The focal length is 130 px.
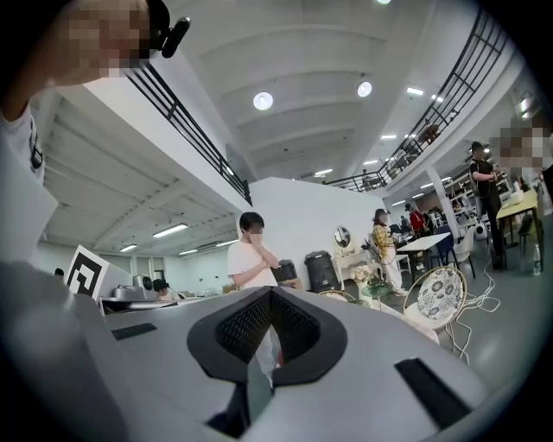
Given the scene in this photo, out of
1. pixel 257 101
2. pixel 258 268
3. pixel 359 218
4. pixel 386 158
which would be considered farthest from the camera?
pixel 386 158

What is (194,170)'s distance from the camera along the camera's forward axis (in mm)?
1472

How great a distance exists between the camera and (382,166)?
4791 mm

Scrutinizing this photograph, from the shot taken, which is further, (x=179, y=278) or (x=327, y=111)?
(x=179, y=278)

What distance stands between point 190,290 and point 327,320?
7279 mm

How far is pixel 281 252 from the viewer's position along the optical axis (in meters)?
3.362

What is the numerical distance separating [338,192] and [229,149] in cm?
378.8

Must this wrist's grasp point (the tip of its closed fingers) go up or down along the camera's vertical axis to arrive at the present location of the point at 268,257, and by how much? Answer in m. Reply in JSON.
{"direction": "down", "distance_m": 0.261}

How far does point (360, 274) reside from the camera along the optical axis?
0.767 metres

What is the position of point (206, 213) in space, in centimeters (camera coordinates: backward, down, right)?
(-302.2, -21.1, -164.8)

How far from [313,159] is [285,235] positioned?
4.798 meters

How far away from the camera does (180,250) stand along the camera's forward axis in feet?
17.565

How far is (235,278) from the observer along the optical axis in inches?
36.52

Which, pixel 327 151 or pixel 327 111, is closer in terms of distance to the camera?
pixel 327 111

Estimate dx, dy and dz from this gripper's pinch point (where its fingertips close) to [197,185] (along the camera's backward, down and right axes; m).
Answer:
(-1.527, -0.568, -1.052)

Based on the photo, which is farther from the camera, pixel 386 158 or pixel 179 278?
pixel 179 278

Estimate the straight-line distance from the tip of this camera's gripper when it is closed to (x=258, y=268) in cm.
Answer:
101.2

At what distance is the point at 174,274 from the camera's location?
17.993 ft

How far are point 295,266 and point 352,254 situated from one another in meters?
1.484

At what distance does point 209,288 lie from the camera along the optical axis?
522.5 cm

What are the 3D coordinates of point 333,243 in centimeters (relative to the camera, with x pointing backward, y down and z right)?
(-326.9, 57.7, 159.5)

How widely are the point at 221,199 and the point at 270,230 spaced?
1715 mm

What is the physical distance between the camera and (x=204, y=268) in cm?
548.9

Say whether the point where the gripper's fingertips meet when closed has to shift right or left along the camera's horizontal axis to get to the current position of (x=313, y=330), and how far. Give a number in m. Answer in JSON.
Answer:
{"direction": "right", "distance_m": 0.031}

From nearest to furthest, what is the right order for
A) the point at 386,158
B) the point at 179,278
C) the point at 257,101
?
the point at 257,101, the point at 386,158, the point at 179,278

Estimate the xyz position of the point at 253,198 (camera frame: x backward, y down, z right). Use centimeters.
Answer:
(-390.8, -70.5, -61.4)

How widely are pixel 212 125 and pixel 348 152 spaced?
19.738 ft
